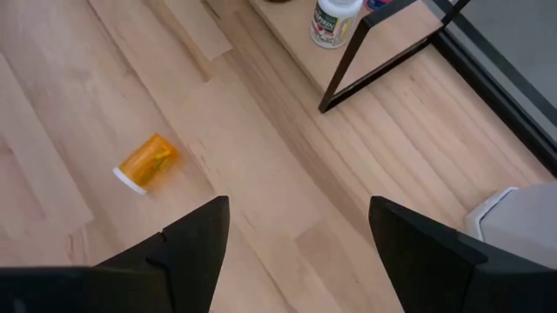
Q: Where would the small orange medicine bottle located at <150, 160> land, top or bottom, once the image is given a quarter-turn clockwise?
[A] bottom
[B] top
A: [B] top
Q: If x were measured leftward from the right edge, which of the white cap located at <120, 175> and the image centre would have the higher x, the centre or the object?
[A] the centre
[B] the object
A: [B] the object
